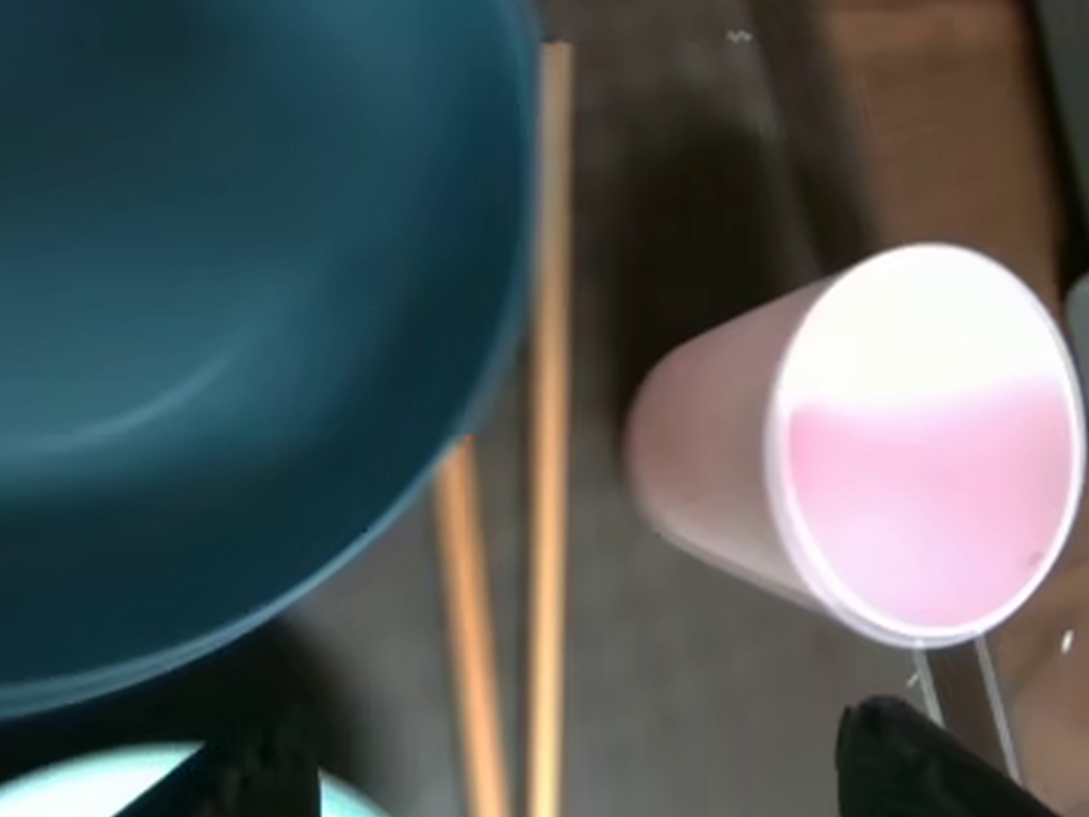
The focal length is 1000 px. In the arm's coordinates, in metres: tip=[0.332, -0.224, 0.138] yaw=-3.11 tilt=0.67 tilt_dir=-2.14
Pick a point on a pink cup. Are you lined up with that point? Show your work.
Pink cup: pixel (778, 429)
Where the gripper would land if lowered vertically: (307, 592)
Gap right in the picture ~ 0.066 m
Gap up in the picture ~ 0.035 m
Picture right, in the arm's axes = (cos(yaw), sin(yaw)) = (cos(-3.11), sin(-3.11)) = (-1.000, -0.032)
Picture up, in the arm's axes = (-sin(yaw), cos(yaw)) = (0.032, -1.000)
Move = gap right * picture right + gap up * picture up = 0.066 * (-1.000, -0.032) + 0.035 * (0.032, -1.000) = (-0.065, -0.037) m
Goal = tip + move = (0.332, -0.224) + (-0.065, -0.037) = (0.267, -0.261) m
Distance to move = sqrt((-0.065)**2 + (-0.037)**2) = 0.075 m
Lined up (within 0.02 m)? 0.075 >= 0.02, so no
